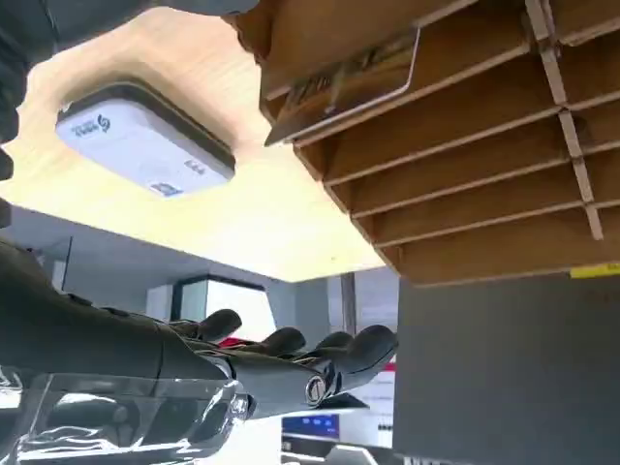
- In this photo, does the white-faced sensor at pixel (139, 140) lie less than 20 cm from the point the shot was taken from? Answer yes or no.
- No
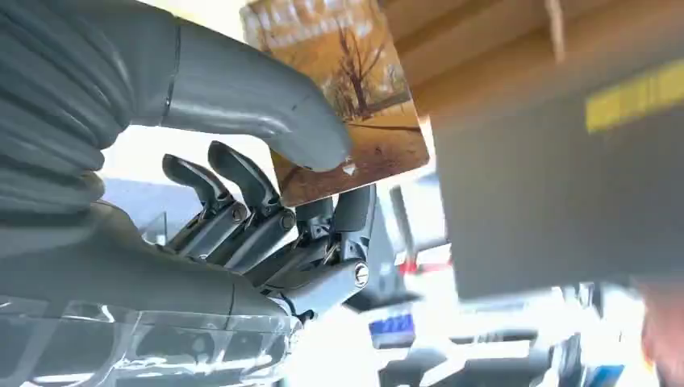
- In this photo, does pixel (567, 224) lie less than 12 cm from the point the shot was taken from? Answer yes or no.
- No
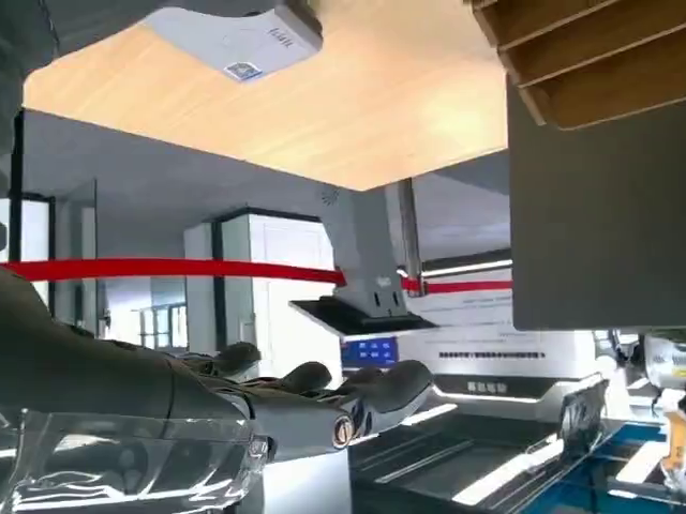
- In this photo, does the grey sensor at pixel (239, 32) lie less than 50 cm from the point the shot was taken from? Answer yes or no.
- Yes
